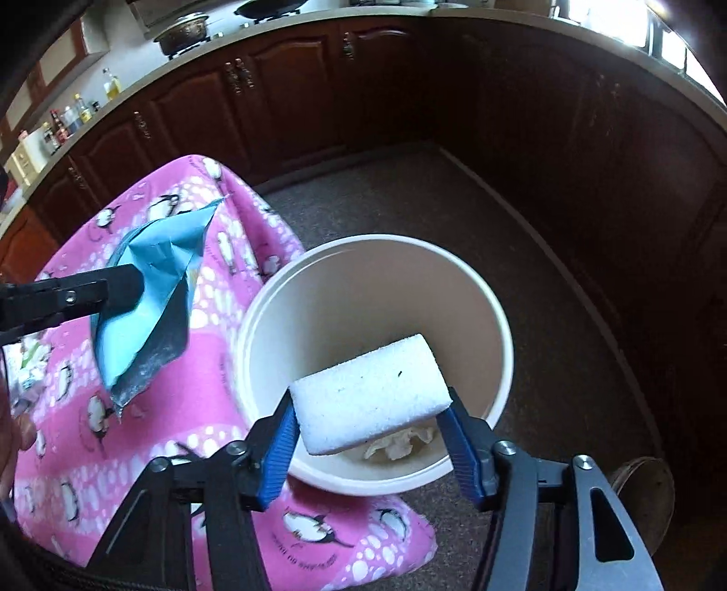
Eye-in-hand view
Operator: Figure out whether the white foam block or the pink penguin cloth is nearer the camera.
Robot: The white foam block.
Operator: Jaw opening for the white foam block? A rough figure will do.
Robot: About 3 cm.
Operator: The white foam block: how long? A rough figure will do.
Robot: About 6 cm.
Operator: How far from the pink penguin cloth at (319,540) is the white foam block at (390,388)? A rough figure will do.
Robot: About 16 cm.
